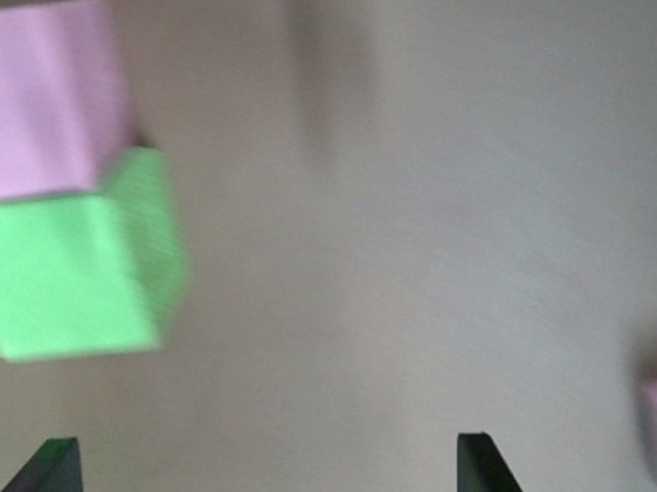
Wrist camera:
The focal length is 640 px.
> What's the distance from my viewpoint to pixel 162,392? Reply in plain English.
Pixel 162,392 sits about 12.3 inches away.
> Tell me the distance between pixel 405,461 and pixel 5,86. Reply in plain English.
Roughly 9.7 inches.
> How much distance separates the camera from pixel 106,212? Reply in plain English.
Its depth is about 8.4 inches.
